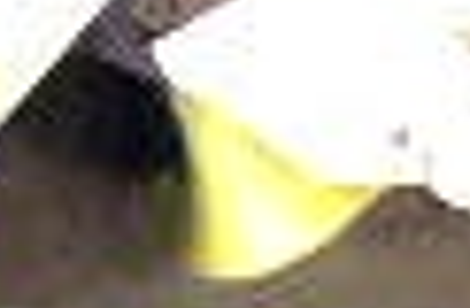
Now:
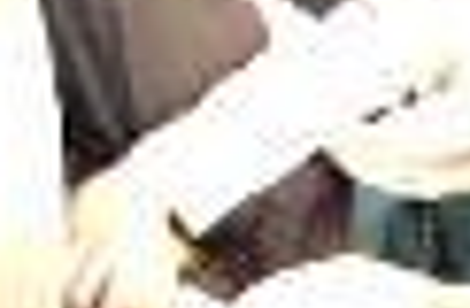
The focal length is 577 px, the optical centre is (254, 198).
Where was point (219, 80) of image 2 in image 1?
out of view
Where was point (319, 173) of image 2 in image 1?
out of view
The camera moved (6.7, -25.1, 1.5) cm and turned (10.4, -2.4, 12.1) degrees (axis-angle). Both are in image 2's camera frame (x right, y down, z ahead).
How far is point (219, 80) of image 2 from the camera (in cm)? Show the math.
In image 1: out of view, so can't triangulate
Depth ≈ 54.6 cm
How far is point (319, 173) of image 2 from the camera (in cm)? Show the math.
In image 1: out of view, so can't triangulate
Depth ≈ 60.1 cm
